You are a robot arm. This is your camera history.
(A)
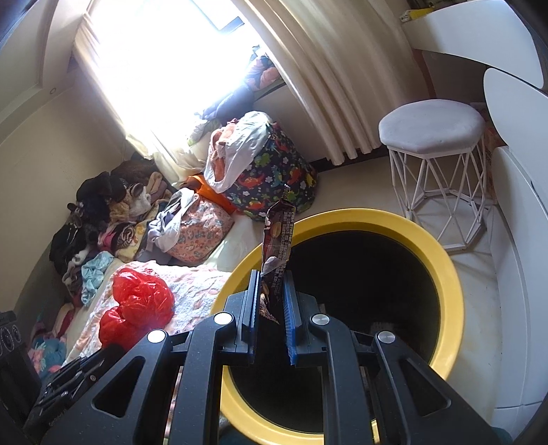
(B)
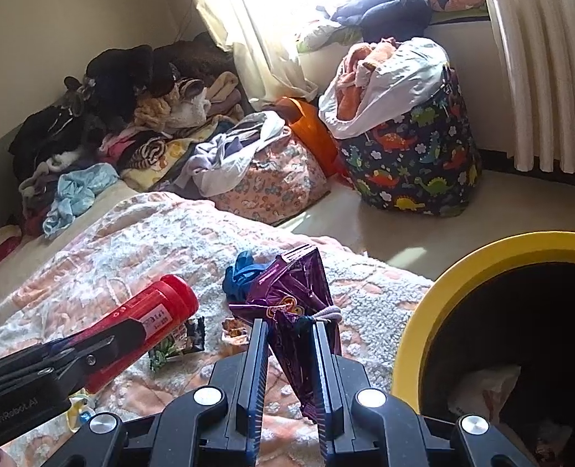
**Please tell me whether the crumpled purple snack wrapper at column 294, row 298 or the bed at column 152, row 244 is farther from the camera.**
bed

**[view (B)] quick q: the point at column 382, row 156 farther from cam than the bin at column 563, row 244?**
yes

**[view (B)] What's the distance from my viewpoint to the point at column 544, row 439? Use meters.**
0.24

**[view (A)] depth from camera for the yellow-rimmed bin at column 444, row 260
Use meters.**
0.14

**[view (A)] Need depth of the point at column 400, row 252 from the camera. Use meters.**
0.20

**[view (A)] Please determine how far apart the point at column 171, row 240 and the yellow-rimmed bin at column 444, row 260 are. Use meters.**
1.43

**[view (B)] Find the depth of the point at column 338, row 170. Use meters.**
1.66

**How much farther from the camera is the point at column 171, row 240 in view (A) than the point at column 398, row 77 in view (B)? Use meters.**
0.41

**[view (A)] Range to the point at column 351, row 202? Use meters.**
1.06

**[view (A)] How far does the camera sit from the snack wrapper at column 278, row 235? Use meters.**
0.12

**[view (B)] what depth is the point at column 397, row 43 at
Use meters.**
1.05

